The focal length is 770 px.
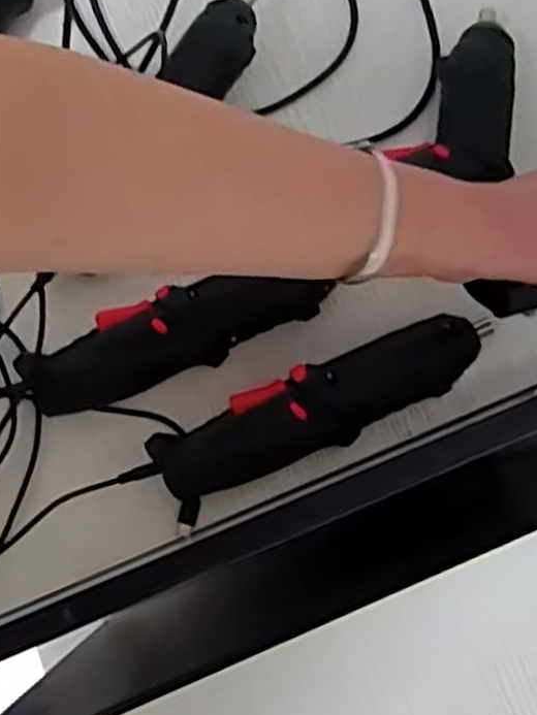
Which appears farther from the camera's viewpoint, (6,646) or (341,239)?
(6,646)

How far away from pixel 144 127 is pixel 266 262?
0.078 metres

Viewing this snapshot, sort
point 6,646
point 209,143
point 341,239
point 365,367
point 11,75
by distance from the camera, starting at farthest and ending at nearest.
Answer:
point 365,367 → point 6,646 → point 341,239 → point 209,143 → point 11,75

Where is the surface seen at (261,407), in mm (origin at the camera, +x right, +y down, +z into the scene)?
(-4, 27, 438)

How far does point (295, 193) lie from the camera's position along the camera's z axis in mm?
305

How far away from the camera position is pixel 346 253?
0.323 m

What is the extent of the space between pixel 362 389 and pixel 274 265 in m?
0.134

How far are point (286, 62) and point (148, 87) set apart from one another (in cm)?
26.5

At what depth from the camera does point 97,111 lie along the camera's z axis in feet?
0.881

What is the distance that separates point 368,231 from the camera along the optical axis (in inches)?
12.54

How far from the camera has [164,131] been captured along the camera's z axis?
0.920 feet

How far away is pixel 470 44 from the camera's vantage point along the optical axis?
0.481 m

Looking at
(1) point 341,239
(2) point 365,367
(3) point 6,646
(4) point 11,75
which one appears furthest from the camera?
(2) point 365,367

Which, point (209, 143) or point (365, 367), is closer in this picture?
point (209, 143)

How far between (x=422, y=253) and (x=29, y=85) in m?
0.172

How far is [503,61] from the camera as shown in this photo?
477mm

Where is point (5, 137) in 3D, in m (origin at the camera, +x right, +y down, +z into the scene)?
(-0.091, -0.076, 0.262)

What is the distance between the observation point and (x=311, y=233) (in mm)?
316

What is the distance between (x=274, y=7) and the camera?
1.708 feet

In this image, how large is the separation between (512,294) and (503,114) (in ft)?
0.514

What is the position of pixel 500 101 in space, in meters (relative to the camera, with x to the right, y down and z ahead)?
(0.145, -0.162, 0.484)

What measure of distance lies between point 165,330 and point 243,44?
0.188 metres

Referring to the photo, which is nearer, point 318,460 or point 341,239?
point 341,239
